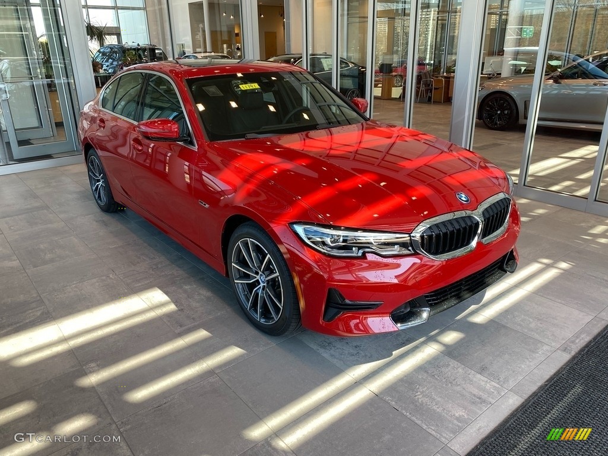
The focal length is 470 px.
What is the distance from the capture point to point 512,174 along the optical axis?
5902mm

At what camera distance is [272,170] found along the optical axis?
2.68 m

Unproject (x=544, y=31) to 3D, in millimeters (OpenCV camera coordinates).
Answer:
(2558, -2090, 4992)

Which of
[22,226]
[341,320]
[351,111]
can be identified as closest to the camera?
[341,320]

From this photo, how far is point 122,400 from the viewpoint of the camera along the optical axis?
92.7 inches

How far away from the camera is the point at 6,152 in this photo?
7070mm

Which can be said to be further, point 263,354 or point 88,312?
point 88,312

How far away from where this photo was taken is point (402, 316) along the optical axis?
7.93ft

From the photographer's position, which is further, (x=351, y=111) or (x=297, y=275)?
(x=351, y=111)

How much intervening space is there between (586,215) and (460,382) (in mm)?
3328

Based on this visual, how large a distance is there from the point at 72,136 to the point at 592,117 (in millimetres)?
7539

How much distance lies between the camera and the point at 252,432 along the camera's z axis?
2.13 metres

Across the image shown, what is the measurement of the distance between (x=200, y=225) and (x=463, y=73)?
4.16 m

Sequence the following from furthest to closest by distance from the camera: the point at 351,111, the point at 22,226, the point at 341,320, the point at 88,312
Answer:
the point at 22,226 → the point at 351,111 → the point at 88,312 → the point at 341,320

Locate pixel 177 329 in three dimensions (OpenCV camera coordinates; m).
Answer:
(-0.80, 0.64, 2.94)

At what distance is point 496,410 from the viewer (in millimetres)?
2223

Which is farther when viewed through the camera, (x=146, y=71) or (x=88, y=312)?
(x=146, y=71)

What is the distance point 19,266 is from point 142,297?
52.7 inches

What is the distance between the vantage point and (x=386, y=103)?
7223mm

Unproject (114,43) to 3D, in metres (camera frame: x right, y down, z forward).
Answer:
(-3.60, -3.51, 8.92)

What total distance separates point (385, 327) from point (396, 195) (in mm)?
678

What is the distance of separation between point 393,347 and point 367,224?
34.1 inches

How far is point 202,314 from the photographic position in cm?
311
